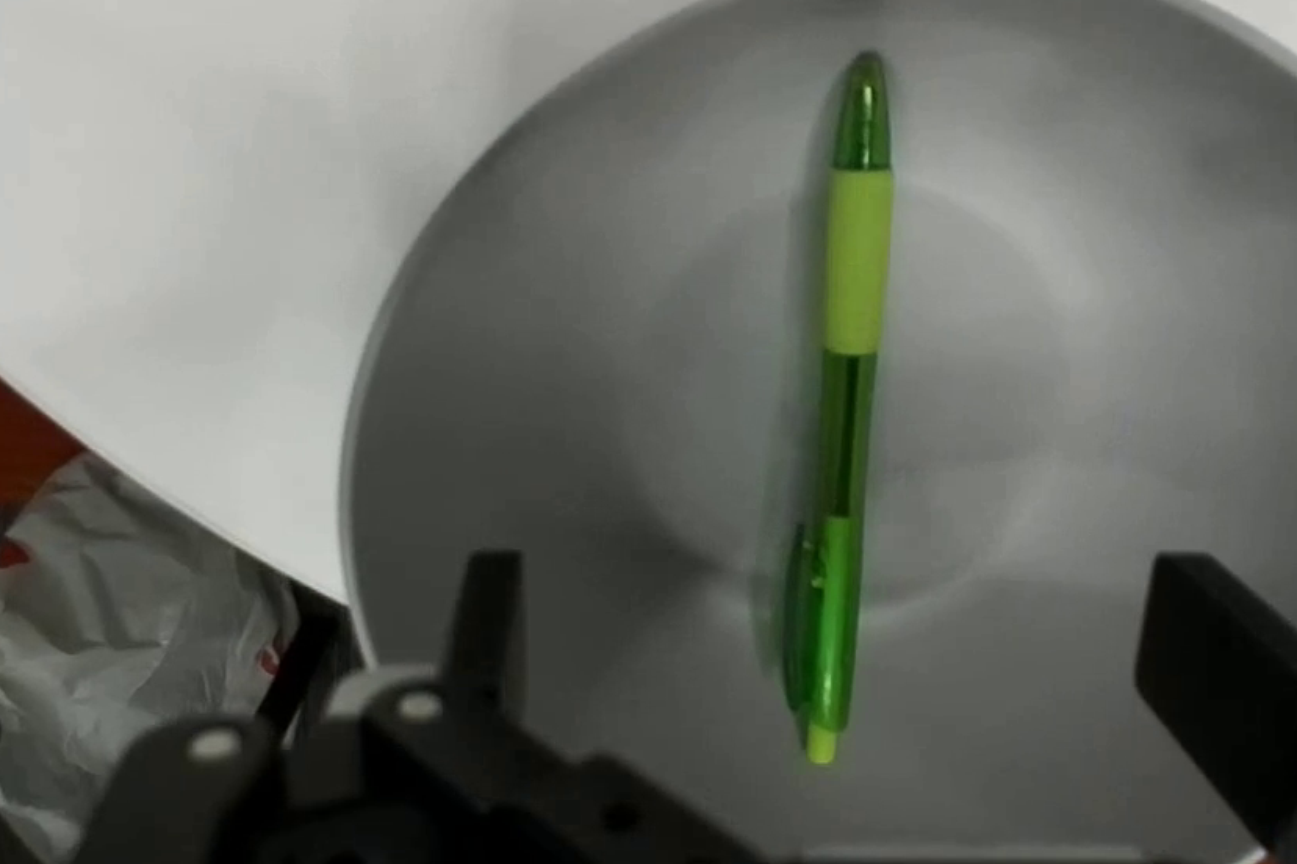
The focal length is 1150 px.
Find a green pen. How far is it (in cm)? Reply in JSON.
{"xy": [825, 573], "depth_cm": 21.1}
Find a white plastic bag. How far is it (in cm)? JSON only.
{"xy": [129, 639], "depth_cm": 84.5}
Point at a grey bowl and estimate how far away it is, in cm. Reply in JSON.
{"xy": [1178, 378], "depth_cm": 21.4}
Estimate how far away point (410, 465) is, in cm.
17.9
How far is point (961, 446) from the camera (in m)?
0.23
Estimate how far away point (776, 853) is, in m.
0.21
